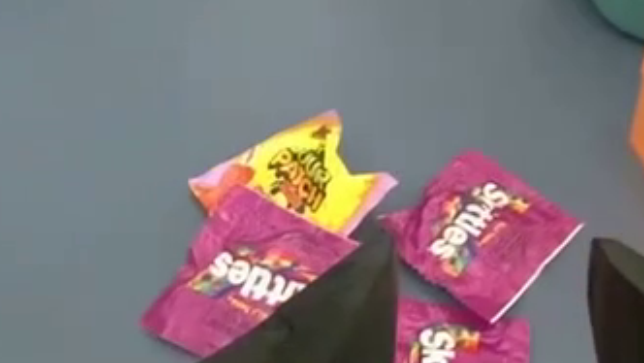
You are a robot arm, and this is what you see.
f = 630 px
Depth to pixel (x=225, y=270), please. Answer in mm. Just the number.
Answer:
278
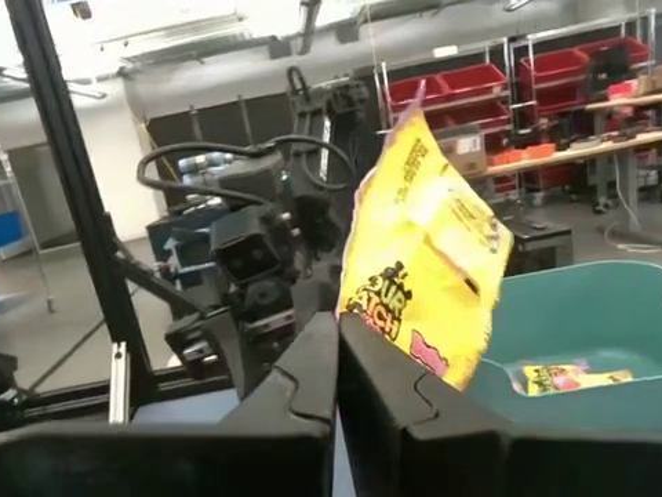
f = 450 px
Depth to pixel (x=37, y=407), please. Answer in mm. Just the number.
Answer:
659
